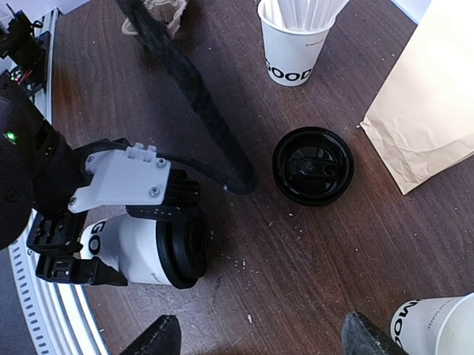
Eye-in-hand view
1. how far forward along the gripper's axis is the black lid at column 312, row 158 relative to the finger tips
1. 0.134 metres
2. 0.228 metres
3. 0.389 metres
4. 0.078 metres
2
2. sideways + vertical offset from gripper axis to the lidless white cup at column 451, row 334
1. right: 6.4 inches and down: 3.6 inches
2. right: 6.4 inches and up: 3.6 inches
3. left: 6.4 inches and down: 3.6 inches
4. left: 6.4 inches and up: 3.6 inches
1
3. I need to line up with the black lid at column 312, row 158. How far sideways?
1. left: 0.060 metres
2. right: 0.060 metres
2
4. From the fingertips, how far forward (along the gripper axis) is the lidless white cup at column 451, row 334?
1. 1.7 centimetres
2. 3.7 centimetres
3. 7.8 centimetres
2
